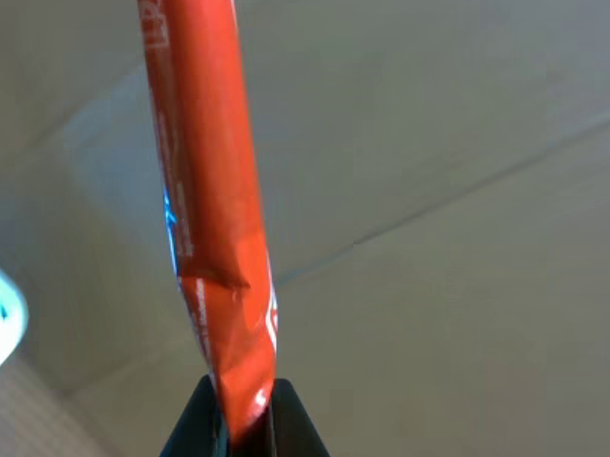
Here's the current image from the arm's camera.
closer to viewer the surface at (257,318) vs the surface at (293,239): The surface at (257,318).
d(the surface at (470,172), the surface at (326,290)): 10 centimetres.
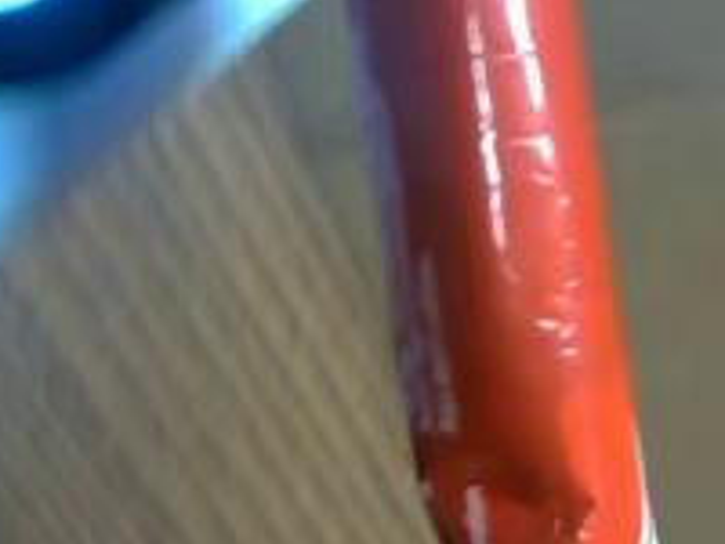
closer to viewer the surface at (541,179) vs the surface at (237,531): The surface at (541,179).
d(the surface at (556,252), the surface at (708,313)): 17 centimetres.
